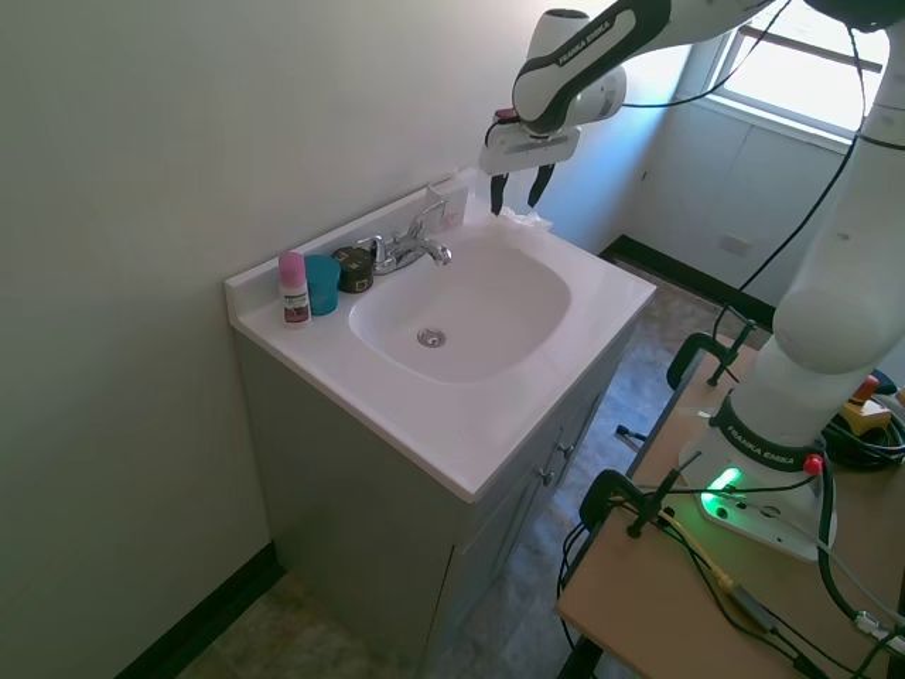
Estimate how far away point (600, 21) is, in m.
0.666
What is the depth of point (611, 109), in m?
0.823
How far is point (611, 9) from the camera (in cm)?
65.2
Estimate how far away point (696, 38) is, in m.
0.651
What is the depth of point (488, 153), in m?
0.930
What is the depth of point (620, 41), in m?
0.655
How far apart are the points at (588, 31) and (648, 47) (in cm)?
7.6
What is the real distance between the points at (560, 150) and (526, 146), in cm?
8.5
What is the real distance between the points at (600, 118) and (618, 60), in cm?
15.7
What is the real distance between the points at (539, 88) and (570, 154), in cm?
29.3
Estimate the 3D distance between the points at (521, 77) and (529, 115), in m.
0.053
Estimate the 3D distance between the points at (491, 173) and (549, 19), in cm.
24.4
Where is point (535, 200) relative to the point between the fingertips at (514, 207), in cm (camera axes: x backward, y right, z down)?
-0.2, 4.2, -1.4
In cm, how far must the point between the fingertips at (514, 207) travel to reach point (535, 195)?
4.6
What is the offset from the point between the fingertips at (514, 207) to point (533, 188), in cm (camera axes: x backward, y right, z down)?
0.5, 3.8, -3.4
